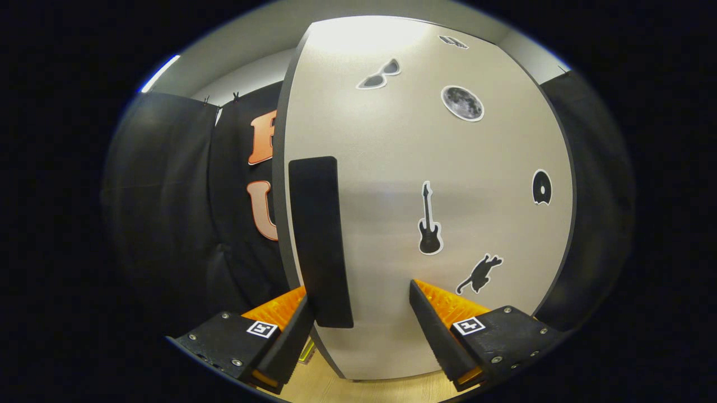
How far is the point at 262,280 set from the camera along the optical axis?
0.595 meters

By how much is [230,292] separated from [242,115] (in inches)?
35.00

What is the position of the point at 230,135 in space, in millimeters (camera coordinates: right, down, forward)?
(-574, -365, 574)

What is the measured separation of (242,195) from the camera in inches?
23.08

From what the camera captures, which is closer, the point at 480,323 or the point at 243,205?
the point at 480,323

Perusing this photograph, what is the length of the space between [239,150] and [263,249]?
46.1 cm

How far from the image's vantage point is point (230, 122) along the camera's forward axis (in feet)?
1.878

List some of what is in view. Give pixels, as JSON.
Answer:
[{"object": "black cloth wall", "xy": [168, 195]}, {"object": "shoe cabinet door", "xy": [425, 168]}]

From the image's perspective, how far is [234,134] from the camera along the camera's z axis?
22.64 inches

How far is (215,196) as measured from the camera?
0.572 m

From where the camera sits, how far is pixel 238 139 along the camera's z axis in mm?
577

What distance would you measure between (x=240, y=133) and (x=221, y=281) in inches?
28.71

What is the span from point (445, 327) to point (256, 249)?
69.7 centimetres

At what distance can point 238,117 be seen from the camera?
0.574 meters

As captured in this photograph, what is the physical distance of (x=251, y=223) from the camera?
1.947 feet

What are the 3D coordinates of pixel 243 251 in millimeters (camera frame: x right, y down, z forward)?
(-466, 190, 588)

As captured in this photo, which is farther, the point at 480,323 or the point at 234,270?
the point at 234,270
